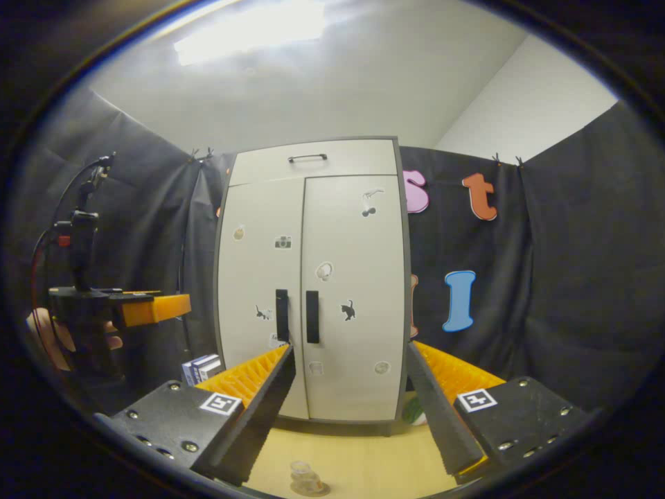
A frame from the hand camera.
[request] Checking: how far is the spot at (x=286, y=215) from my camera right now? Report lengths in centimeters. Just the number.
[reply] 57.5
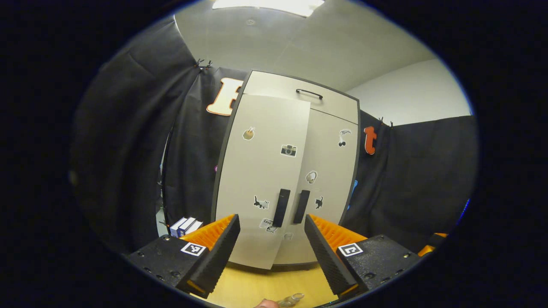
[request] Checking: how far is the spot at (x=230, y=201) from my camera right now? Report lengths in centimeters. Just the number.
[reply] 39.3
